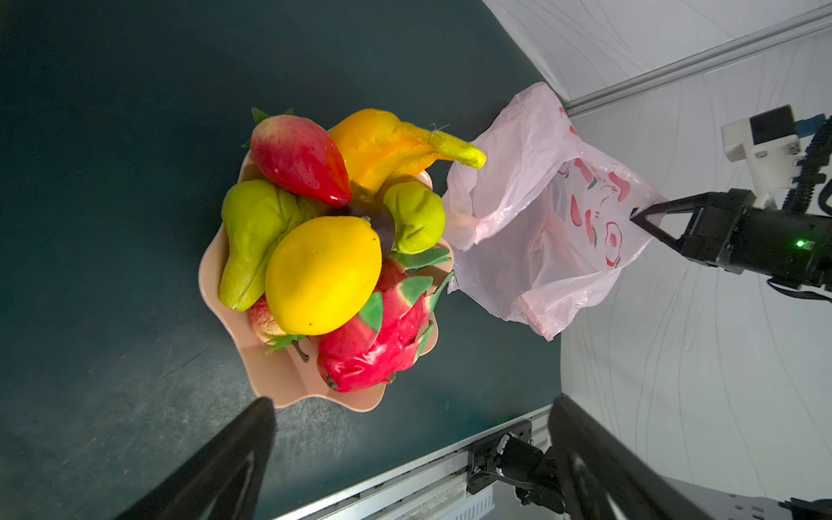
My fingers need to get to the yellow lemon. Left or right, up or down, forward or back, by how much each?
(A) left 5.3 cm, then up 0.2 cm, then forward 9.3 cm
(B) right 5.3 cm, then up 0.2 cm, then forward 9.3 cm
A
